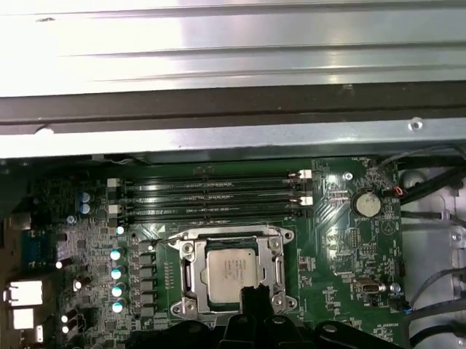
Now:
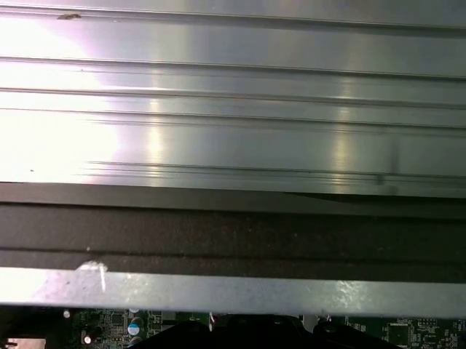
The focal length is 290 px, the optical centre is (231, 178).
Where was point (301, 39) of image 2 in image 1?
[243, 22]
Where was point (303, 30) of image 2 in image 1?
[245, 14]
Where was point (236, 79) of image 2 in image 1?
[191, 61]
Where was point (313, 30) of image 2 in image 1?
[253, 14]
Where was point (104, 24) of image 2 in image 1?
[74, 23]
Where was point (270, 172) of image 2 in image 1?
hidden
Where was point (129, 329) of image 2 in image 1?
[113, 273]
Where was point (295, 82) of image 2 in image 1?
[242, 59]
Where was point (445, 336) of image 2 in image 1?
[383, 260]
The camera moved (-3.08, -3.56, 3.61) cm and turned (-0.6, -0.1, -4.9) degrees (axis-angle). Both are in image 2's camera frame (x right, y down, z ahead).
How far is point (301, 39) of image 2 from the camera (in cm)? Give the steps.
Same point in image 1: (243, 22)
Lens distortion: small
Corrected for the turn = (243, 22) rotated by (0.6, 0.1, 4.9) degrees = (257, 20)
Shift in x = 257 - 301 = -44 px
Pixels from centre = 257 - 231 = 26 px
Depth = (focal length * move right - pixels from centre * move ahead) / shift = (290 * (-3.08) - 26 * 3.61) / (-44) = (-893.2 - 93.86) / (-44) = -987.06 / (-44) = 22.4 cm
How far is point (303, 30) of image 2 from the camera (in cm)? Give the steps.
Same point in image 1: (245, 14)
Lens distortion: small
Corrected for the turn = (245, 14) rotated by (0.6, 0.1, 4.9) degrees = (260, 12)
Shift in x = 260 - 303 = -43 px
Pixels from centre = 260 - 231 = 29 px
Depth = (focal length * move right - pixels from centre * move ahead) / shift = (290 * (-3.08) - 29 * 3.61) / (-43) = (-893.2 - 104.69) / (-43) = -997.89 / (-43) = 23.2 cm
